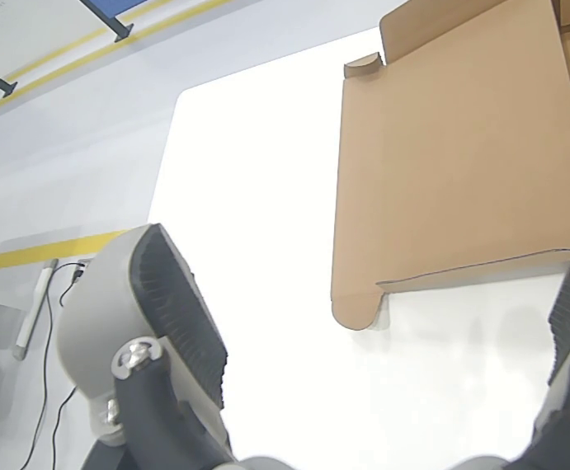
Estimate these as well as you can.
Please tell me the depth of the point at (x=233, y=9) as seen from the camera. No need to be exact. 237 centimeters.
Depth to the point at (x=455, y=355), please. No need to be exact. 34 centimeters.
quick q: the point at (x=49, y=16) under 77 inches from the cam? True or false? False.
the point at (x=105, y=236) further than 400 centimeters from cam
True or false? False.
